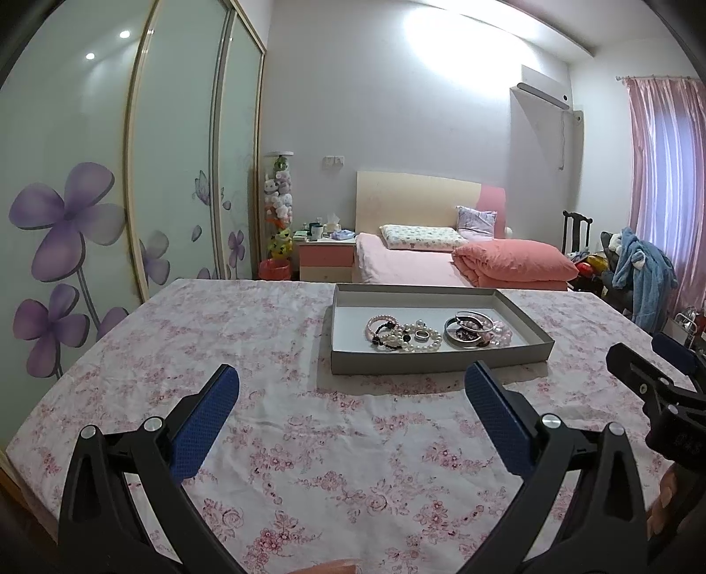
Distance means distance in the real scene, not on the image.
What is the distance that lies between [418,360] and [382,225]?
7.030 feet

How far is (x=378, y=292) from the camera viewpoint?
500 millimetres

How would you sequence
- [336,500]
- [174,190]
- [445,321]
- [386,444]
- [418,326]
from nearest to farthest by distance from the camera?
[336,500] → [386,444] → [418,326] → [445,321] → [174,190]

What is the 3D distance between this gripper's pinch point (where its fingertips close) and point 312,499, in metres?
0.14

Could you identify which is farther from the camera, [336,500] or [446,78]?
[446,78]

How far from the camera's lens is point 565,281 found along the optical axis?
1.28 metres

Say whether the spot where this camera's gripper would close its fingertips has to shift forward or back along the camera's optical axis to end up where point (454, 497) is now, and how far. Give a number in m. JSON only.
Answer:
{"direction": "forward", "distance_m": 0.033}

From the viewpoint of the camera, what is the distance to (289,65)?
6.037 feet

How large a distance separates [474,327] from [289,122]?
237.7 cm

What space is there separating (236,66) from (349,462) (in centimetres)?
219.3

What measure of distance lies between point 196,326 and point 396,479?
36.7cm

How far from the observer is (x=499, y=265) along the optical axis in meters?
1.28

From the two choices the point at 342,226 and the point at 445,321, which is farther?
the point at 342,226

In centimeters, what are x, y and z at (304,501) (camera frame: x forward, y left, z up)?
(16.3, 3.8, -16.9)

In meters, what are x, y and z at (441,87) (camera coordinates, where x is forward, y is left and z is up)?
(1.976, -0.844, 1.898)

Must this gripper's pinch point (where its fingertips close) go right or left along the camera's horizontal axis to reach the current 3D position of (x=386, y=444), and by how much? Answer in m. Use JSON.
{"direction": "right", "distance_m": 0.032}

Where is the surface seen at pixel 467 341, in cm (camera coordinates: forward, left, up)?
(37.5, -17.1, -8.1)

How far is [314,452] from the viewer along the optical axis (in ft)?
0.69

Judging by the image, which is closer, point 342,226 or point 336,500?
point 336,500

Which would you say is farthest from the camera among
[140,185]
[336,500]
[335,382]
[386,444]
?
[140,185]

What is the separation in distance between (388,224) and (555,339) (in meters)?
2.03

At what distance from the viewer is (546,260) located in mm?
1279

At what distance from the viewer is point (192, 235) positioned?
4.104 ft

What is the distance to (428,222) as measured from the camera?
2.37 m

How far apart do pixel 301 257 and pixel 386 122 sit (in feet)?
4.67

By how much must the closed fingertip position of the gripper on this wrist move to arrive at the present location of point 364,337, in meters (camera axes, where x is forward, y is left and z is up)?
(0.266, -0.018, -0.039)

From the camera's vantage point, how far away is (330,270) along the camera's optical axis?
7.246 feet
